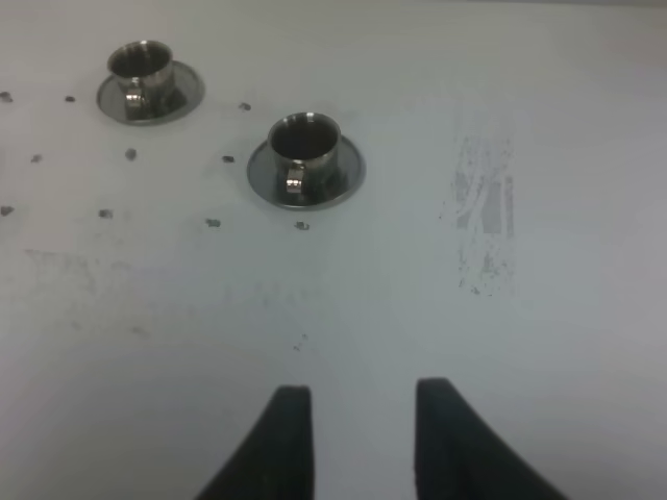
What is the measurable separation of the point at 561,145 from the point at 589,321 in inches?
7.09

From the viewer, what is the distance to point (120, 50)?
1.901ft

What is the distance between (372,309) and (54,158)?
0.316 meters

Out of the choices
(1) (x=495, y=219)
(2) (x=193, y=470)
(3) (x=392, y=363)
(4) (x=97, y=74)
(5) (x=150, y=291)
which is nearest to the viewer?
(2) (x=193, y=470)

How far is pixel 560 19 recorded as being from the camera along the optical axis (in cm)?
66.4

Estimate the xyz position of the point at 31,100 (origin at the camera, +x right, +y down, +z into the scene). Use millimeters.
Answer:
(-286, -147, 606)

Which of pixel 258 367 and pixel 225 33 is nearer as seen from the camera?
pixel 258 367

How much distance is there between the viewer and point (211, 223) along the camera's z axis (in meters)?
0.493

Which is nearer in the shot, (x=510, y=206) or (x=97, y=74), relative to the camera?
(x=510, y=206)

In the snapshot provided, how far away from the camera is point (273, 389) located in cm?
39.8

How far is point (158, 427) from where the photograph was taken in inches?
15.11

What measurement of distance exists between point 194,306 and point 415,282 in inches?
6.19

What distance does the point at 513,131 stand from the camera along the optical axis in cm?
54.9

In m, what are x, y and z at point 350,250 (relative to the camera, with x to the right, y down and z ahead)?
(0.015, -0.003, 0.470)

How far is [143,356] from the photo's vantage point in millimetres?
417

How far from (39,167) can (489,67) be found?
42.3 centimetres

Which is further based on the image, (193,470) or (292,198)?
(292,198)

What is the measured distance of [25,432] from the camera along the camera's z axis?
38.5 cm

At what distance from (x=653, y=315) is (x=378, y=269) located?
7.32 inches

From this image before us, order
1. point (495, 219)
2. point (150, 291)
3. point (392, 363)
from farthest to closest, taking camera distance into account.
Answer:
point (495, 219) → point (150, 291) → point (392, 363)

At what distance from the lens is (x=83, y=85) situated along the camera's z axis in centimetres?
61.8

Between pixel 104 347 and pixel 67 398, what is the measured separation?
0.040 m

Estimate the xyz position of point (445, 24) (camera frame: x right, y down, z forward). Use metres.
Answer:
(0.120, -0.242, 0.667)
